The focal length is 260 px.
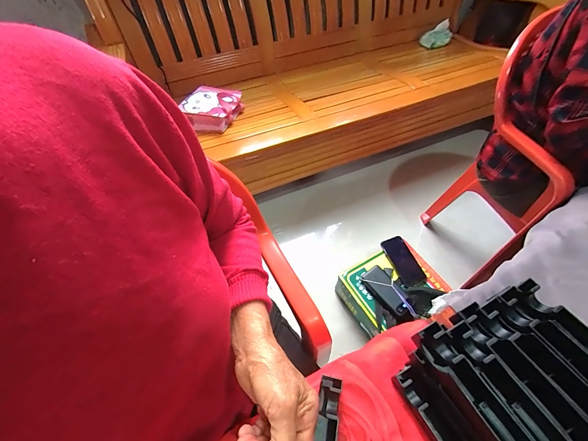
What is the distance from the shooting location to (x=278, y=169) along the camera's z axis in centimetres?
106.2

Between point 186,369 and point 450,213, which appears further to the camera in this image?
point 450,213

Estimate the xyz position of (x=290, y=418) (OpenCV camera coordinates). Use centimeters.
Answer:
(-0.3, 16.1, 21.4)

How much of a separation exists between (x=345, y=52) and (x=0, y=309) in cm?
159.4

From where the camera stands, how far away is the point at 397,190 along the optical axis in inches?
50.02

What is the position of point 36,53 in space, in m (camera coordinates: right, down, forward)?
(-0.147, -0.095, 0.150)

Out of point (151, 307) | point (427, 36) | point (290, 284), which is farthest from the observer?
point (427, 36)

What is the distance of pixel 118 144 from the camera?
0.565 ft

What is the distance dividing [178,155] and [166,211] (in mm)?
56

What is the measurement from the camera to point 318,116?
100.5 centimetres

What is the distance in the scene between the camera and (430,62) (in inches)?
50.70

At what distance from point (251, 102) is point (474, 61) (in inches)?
42.10

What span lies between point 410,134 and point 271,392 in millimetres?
1236

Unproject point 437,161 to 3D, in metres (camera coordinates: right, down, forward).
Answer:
(0.695, -0.286, 1.270)

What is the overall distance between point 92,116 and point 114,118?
0.012 metres

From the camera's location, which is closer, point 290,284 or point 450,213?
point 290,284

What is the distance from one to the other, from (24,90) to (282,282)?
354 millimetres

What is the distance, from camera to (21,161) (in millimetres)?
128

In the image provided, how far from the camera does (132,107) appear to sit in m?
0.185

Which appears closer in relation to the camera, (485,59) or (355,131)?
(355,131)

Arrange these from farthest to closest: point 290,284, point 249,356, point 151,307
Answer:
point 290,284, point 249,356, point 151,307

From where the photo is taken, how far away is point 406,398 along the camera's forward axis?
0.983 feet

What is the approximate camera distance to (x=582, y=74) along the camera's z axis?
46.9cm
